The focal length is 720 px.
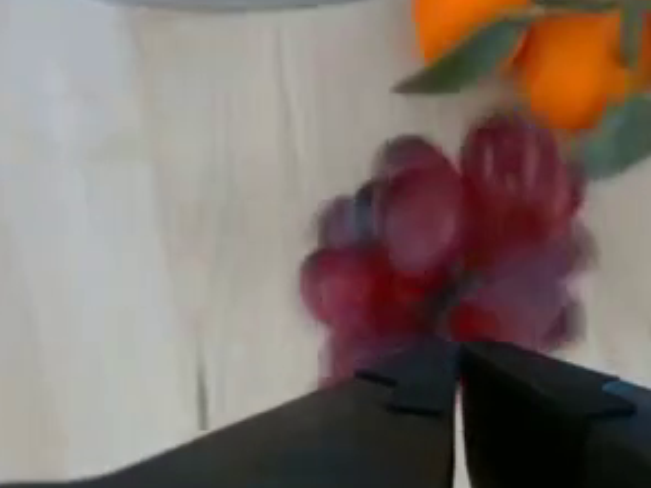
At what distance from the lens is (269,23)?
0.228m

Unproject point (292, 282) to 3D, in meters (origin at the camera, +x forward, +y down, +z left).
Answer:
(0.233, 0.013, 0.010)

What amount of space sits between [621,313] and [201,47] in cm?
16.3

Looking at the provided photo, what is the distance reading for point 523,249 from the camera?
5.74 inches

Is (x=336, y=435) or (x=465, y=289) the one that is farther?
(x=465, y=289)

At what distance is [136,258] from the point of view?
231 millimetres

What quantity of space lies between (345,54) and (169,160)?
0.064m

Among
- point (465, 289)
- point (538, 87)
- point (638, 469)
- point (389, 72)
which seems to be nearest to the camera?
point (638, 469)

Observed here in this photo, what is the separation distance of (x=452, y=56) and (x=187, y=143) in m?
0.088

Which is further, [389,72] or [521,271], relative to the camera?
[389,72]

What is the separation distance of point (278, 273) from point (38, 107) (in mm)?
88

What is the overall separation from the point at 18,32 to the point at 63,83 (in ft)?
0.064

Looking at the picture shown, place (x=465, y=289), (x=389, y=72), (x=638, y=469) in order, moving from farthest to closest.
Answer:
1. (x=389, y=72)
2. (x=465, y=289)
3. (x=638, y=469)

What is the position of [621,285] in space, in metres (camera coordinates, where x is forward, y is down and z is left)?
(0.235, 0.014, -0.100)

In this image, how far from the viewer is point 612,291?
23.5 cm

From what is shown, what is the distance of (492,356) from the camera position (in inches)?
3.65

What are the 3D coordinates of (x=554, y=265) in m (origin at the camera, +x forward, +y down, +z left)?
(0.149, 0.004, -0.049)

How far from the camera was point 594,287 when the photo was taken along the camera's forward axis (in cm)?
23.5

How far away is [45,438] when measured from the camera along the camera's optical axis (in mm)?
234

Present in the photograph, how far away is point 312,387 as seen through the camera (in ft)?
0.771

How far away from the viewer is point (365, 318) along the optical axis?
5.72 inches

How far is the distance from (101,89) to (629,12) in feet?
0.511

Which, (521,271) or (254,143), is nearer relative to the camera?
(521,271)
